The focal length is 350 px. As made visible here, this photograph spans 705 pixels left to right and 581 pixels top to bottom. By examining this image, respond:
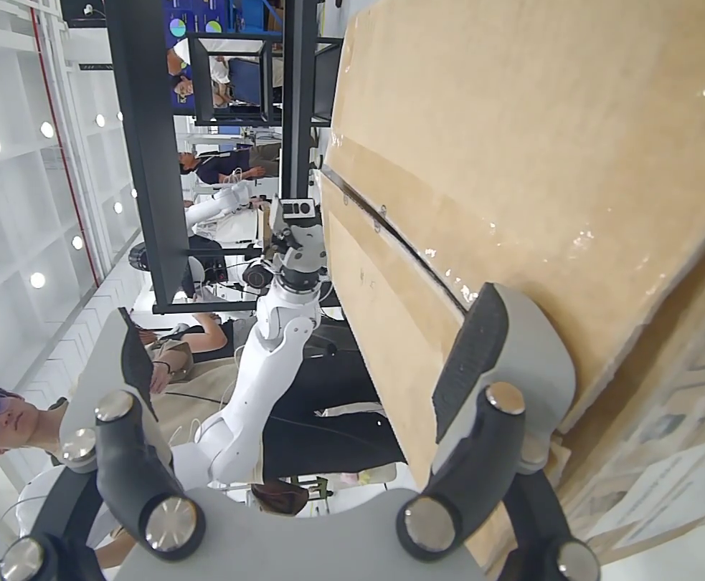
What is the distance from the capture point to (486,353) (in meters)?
0.085

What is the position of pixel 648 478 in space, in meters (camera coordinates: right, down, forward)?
(0.090, 0.057, 0.108)

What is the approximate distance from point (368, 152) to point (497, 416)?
185 millimetres

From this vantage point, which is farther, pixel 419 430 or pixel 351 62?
pixel 351 62

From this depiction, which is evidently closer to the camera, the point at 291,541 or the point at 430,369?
the point at 291,541

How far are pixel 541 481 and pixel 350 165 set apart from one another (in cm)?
22.2

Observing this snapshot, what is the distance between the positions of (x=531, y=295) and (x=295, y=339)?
0.490 m

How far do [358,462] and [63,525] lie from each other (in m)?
0.888

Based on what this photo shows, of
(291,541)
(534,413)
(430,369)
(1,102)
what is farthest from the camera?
(1,102)

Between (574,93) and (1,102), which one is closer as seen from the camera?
(574,93)

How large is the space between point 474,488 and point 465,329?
4.1 cm

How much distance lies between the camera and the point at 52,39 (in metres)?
3.448

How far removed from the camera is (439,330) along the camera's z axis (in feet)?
0.499

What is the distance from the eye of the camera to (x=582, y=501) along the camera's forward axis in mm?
100

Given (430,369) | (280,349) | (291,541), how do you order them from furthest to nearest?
(280,349), (430,369), (291,541)

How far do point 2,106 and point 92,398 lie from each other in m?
5.454

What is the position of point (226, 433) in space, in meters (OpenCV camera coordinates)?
(-0.227, 0.265, 0.608)

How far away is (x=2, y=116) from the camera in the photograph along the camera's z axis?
325.5cm

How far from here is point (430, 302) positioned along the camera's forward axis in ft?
0.512

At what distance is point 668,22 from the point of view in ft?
0.207

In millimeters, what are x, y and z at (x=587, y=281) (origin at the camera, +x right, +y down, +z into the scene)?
(55, -1, 84)

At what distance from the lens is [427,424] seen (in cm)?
16.7

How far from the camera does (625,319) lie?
0.075m
